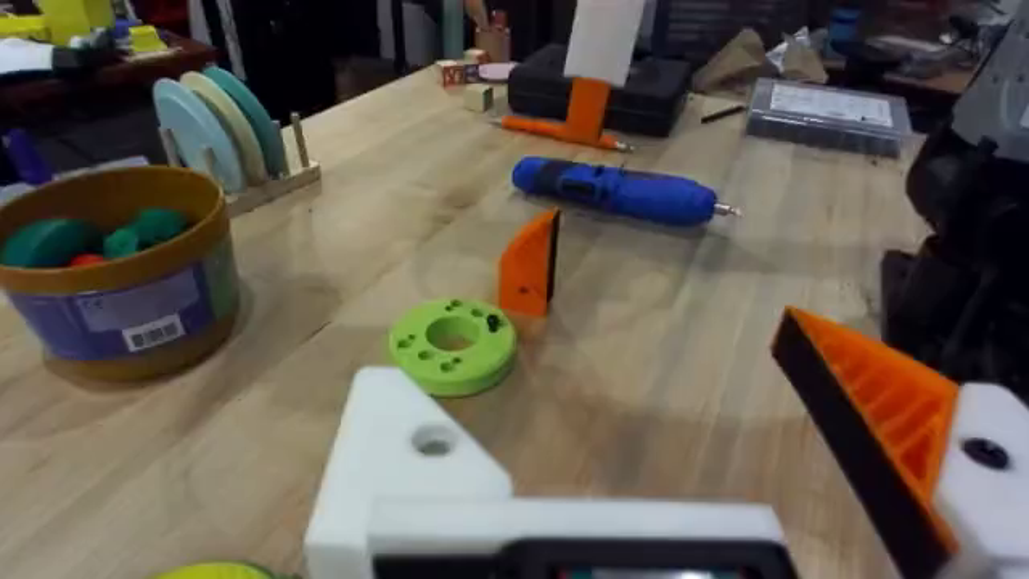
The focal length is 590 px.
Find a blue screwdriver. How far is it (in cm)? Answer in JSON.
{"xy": [669, 200], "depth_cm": 56.3}
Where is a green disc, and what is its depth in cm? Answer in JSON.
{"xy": [452, 336], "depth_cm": 42.7}
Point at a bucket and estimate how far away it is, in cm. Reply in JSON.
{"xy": [131, 316], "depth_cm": 35.5}
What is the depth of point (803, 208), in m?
0.621
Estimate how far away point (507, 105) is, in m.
0.871
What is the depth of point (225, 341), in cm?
42.9
